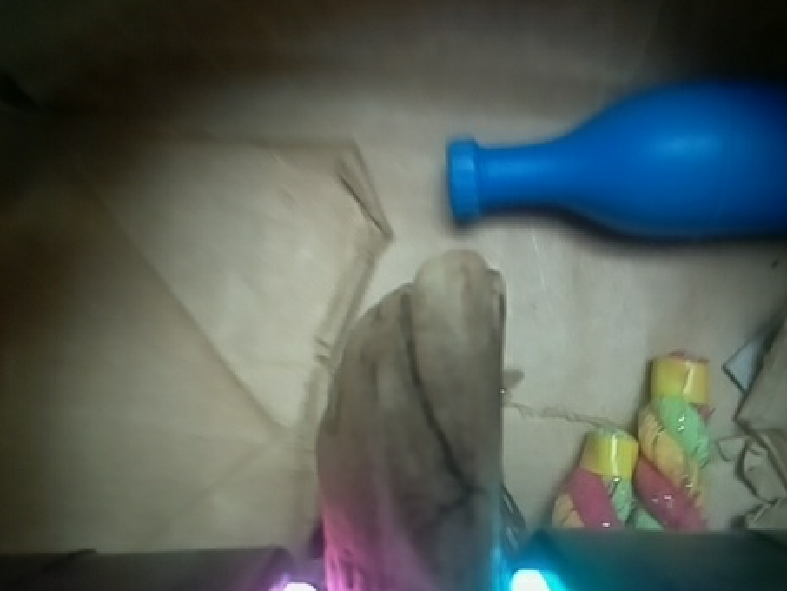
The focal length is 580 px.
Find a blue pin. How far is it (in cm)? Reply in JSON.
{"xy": [694, 159], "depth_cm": 11.9}
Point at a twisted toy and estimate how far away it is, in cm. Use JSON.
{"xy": [643, 447], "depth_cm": 13.8}
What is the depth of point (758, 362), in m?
0.139
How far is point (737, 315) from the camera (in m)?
0.140
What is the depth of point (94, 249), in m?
0.145
